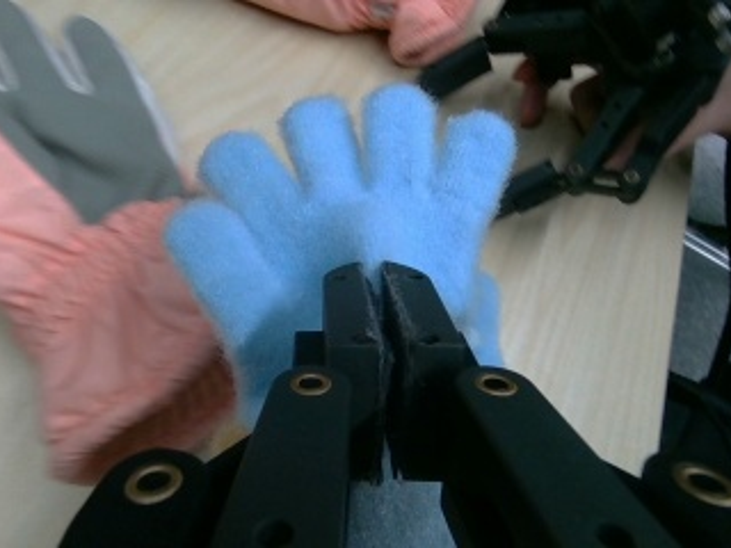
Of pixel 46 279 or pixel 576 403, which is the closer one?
pixel 46 279

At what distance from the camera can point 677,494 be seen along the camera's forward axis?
0.187 ft

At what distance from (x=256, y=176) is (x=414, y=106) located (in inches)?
1.90

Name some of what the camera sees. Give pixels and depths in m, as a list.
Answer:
- blue fleece glove [348,215]: 0.119 m

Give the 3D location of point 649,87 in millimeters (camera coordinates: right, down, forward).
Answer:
(127, -83, 230)

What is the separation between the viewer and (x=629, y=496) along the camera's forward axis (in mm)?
53

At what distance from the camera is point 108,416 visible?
0.420 ft

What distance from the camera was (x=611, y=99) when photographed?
23.4 cm

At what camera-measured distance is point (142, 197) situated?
0.170m

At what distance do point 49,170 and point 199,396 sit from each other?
3.80 inches

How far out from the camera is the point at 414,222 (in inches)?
4.81

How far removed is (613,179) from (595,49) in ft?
0.224

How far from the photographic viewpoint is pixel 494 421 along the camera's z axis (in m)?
0.065

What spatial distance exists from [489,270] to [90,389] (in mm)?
184

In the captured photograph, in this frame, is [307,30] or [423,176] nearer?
[423,176]

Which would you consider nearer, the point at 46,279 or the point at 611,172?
the point at 46,279

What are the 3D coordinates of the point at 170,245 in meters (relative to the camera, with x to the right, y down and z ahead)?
(-0.043, -0.006, 0.106)

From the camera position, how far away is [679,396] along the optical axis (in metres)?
0.363
